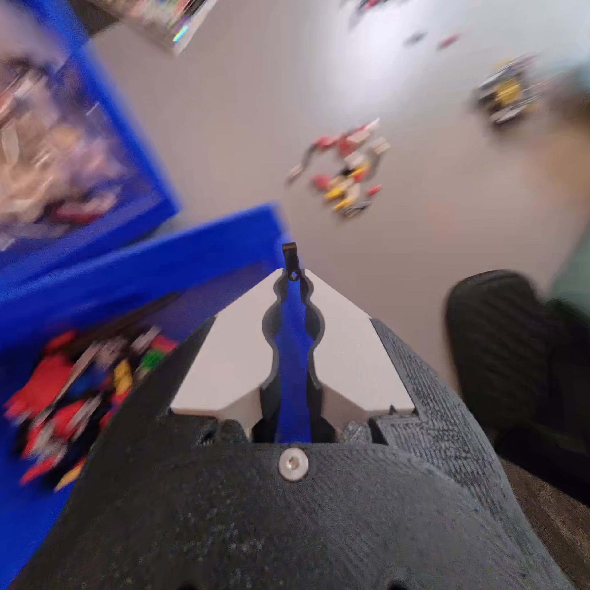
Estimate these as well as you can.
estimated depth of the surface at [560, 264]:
33.1 centimeters
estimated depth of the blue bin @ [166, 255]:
16.6 centimeters
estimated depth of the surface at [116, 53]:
24.4 centimeters
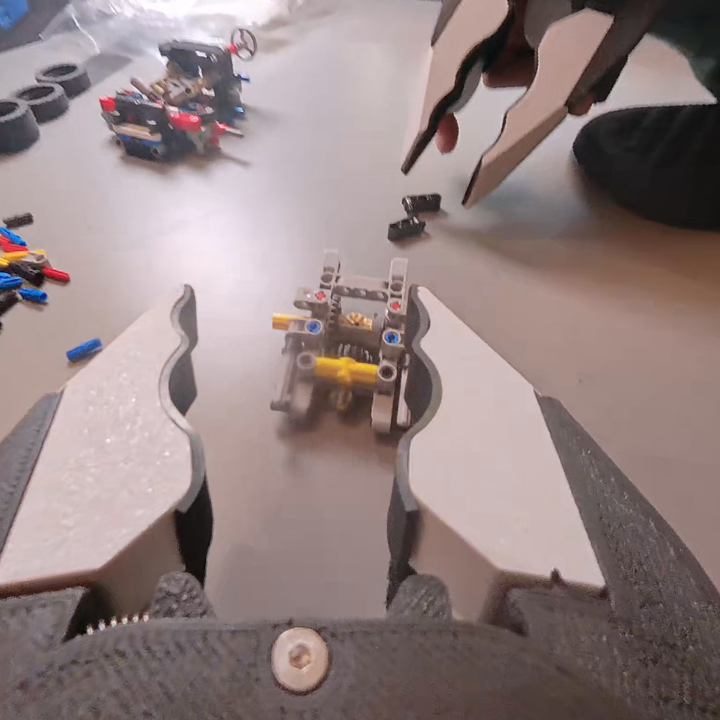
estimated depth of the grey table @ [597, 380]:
22.4 centimeters
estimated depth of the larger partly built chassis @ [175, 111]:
30.5 centimeters
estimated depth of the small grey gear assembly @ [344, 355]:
19.8 centimeters
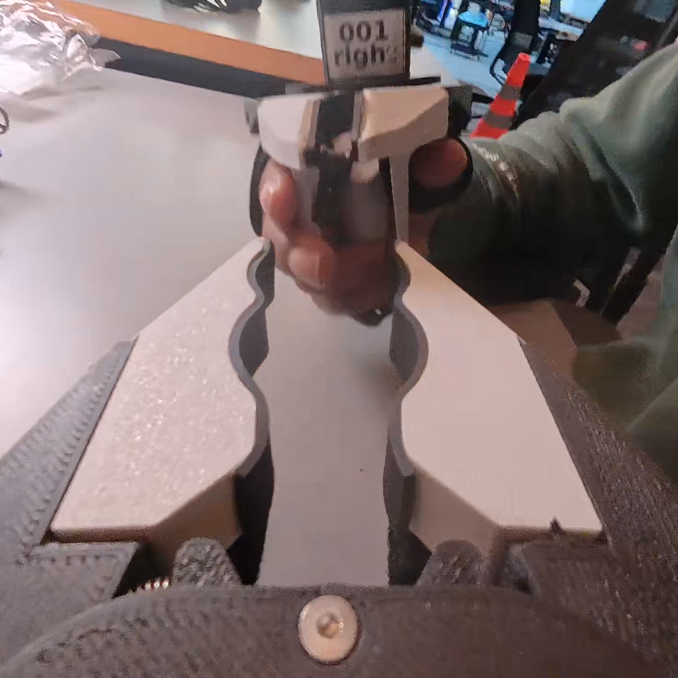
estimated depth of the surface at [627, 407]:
28.8 centimeters
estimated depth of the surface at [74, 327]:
25.6 centimeters
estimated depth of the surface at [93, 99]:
49.4 centimeters
